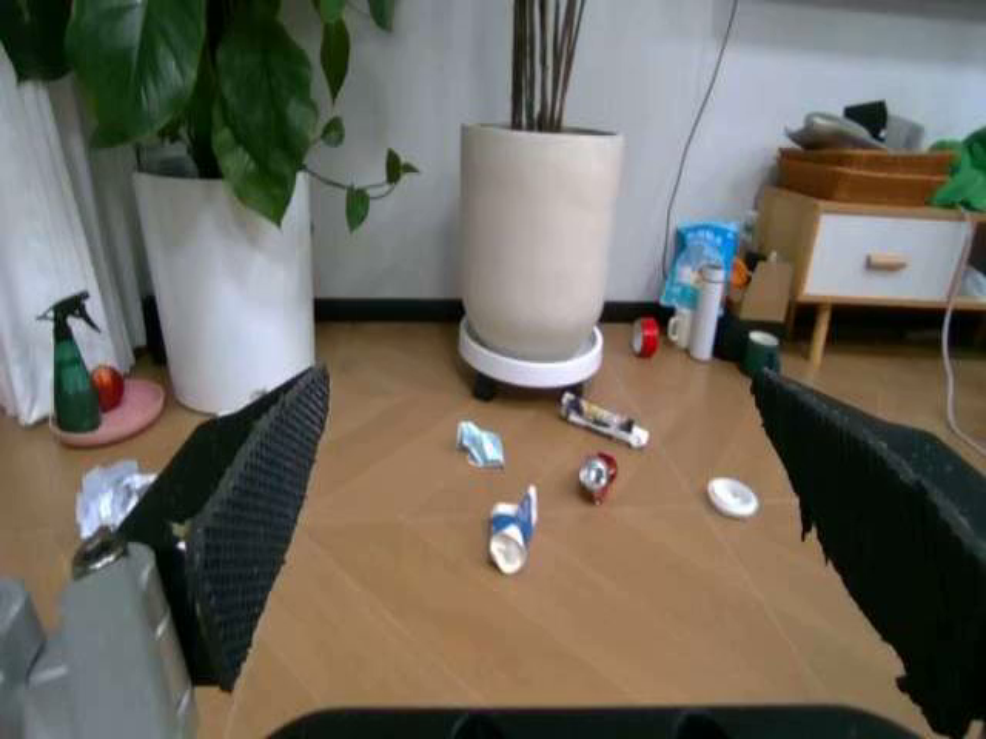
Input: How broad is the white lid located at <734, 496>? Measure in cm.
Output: About 10.0 centimetres, judging by the image.
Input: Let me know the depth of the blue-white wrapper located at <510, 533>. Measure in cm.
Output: 82.4 centimetres or so.
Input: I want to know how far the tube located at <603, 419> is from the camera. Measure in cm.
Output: About 116.5 centimetres from the camera.
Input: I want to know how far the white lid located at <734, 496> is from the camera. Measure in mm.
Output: 997 millimetres, roughly.
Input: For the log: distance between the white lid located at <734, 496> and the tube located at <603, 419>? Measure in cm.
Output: Close to 30.3 centimetres.
